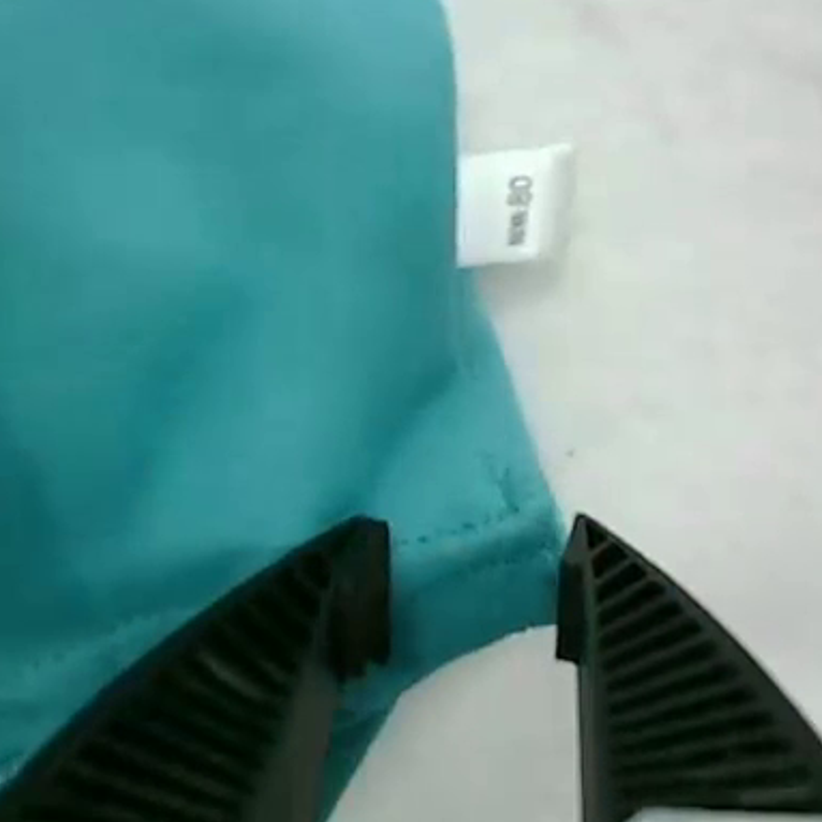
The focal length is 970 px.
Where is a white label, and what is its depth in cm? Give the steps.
Location: (511, 211)
Edge pixels: (515, 151), (515, 262)
Apparent size = 262 - 151 = 111 px
True size ≈ 1.4 cm
Distance = focal length × true size / apparent size = 970 × 1.4 / 111 = 12.2 cm
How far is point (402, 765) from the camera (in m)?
0.16
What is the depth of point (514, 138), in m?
0.12
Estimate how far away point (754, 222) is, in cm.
12.5
